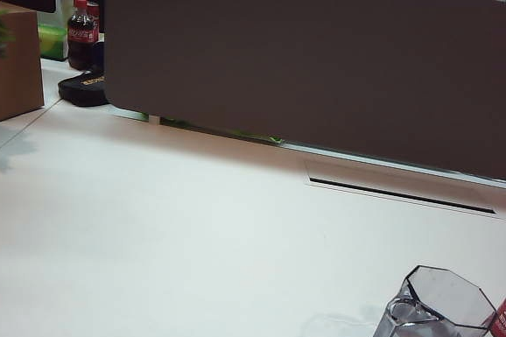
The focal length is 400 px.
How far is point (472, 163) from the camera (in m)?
0.839
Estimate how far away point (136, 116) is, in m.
0.841
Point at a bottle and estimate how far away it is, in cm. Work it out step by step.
Location: (82, 34)
Edge pixels: (67, 35), (97, 35)
Size in the image = 97 - 67 = 30 px
Real size ≈ 7.1 cm
Distance from the camera = focal length × real size / size in the image = 400 × 7.1 / 30 = 94.7 cm
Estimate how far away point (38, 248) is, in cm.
45.8
